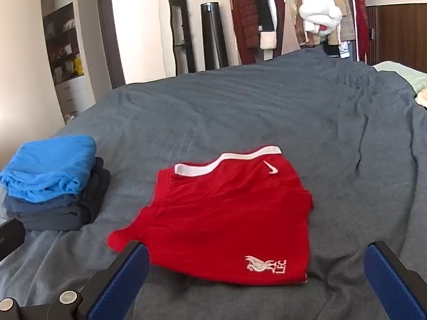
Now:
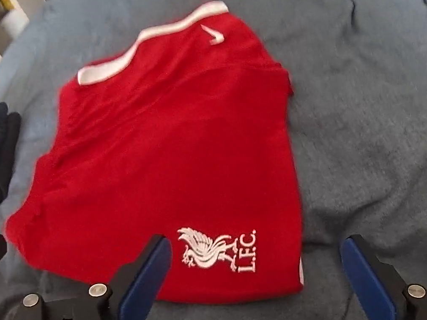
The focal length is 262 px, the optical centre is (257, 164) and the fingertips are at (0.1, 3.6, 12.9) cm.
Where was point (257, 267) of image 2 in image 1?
[285, 272]
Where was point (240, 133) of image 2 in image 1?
[283, 220]
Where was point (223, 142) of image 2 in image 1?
[274, 222]
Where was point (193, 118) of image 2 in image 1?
[260, 209]
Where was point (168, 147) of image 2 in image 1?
[244, 219]
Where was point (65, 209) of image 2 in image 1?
[169, 237]
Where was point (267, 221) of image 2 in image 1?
[292, 257]
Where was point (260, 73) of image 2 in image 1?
[296, 194]
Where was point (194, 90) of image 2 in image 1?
[259, 196]
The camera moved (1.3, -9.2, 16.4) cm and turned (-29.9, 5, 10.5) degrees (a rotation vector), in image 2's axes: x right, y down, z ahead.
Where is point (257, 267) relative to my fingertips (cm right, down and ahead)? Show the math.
Same point in image 1: (285, 272)
Lens distortion: small
Without the rotation = (285, 272) rotated by (29.9, -5, -10.5) degrees = (266, 126)
Disparity in y = 126 - 267 = -141 px
Pixels from centre = 126 - 164 = -38 px
Depth = (focal length · move down - pixels from centre · move ahead) / disparity = (262 · (-9.2) - (-38) · 16.4) / (-141) = (-2410.4 - (-623.2)) / (-141) = -1787.2 / (-141) = 12.7 cm
Right of the camera ≈ 0.0 cm
Down from the camera ≈ 5.3 cm
From the fingertips = (right, down, depth) - fingertips = (0.0, 5.3, 12.7) - (0.1, 3.6, 12.9) = (-0.1, 1.7, -0.2) cm
Between the fingers? maybe
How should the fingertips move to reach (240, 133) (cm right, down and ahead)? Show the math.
Same point in image 1: (283, 220)
Lens distortion: small
Without the rotation = (283, 220) rotated by (29.9, -5, -10.5) degrees = (257, 77)
Disparity in y = 77 - 133 = -56 px
Pixels from centre = 77 - 164 = -87 px
Depth = (focal length · move down - pixels from centre · move ahead) / disparity = (262 · (-9.2) - (-87) · 16.4) / (-56) = (-2410.4 - (-1426.8)) / (-56) = -983.6 / (-56) = 17.6 cm
Right of the camera = (x - centre x) · depth / focal length = (240 - 257) · 17.6 / 262 = -1.1 cm
Down from the camera = (y - centre y) · depth / focal length = (133 - 164) · 17.6 / 262 = -2.1 cm
From the fingertips = (right, down, depth) - fingertips = (-1.1, -2.1, 17.6) - (0.1, 3.6, 12.9) = (-1.2, -5.7, 4.7) cm
Between the fingers? no
